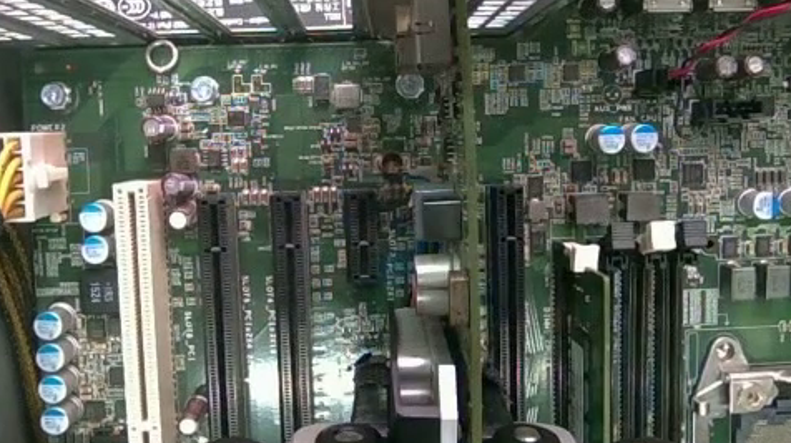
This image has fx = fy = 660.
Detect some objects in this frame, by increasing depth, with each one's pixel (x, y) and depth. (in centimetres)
- silver coin cell battery: [50, 357], 17.9 cm
- blue silver capacitor: [97, 249], 17.9 cm
- silver coin cell battery: [58, 319], 18.0 cm
- silver coin cell battery: [57, 420], 18.0 cm
- silver coin cell battery: [55, 389], 18.0 cm
- black expansion slot: [504, 204], 18.2 cm
- black expansion slot: [359, 206], 18.3 cm
- black expansion slot: [223, 332], 18.7 cm

